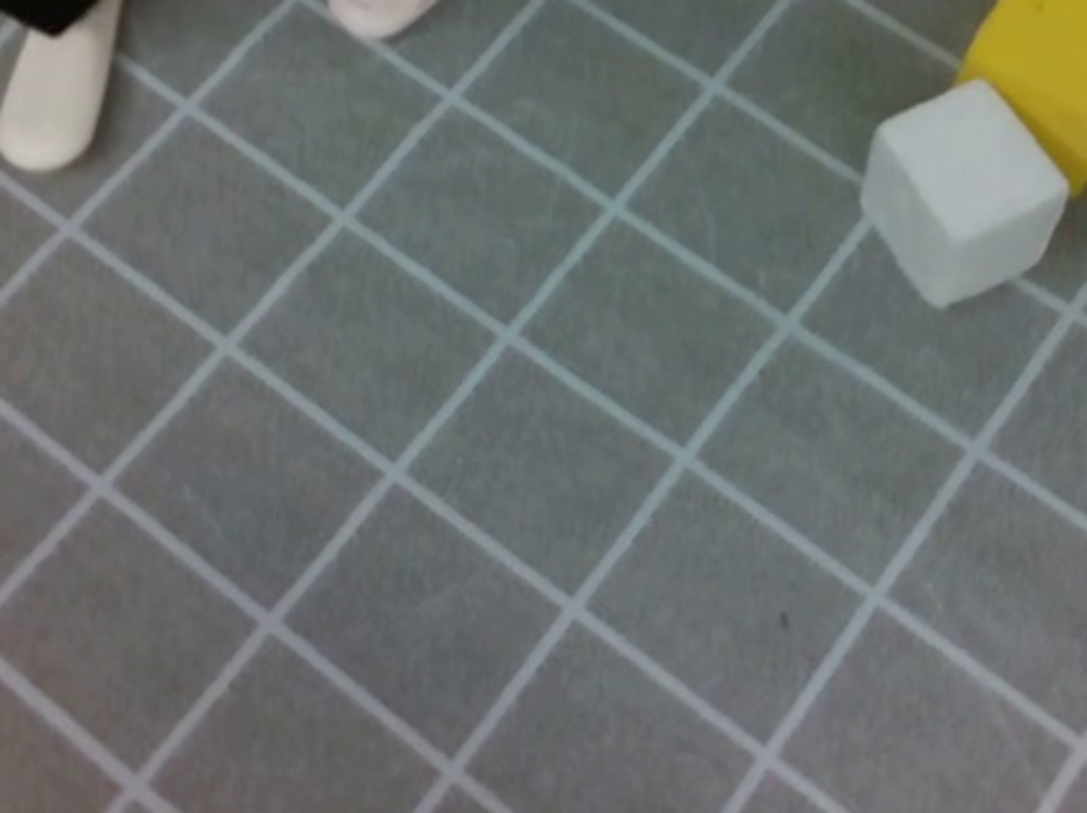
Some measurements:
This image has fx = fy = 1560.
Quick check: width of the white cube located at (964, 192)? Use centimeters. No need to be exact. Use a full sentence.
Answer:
The span of the white cube located at (964, 192) from edge to edge is 4 centimeters.
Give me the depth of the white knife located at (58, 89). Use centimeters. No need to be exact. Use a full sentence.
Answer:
In this image, the depth of the white knife located at (58, 89) is roughly 37 centimeters.
